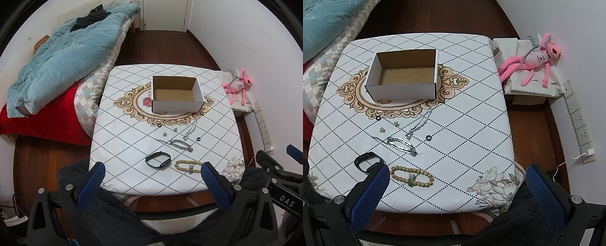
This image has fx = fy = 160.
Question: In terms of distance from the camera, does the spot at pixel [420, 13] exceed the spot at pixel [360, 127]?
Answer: yes

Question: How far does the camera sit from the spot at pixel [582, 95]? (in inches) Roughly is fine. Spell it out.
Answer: twenty-three inches

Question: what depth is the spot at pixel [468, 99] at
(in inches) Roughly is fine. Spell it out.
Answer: sixteen inches

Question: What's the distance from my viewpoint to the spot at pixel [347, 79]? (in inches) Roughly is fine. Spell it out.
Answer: sixteen inches

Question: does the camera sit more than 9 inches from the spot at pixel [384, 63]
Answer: yes

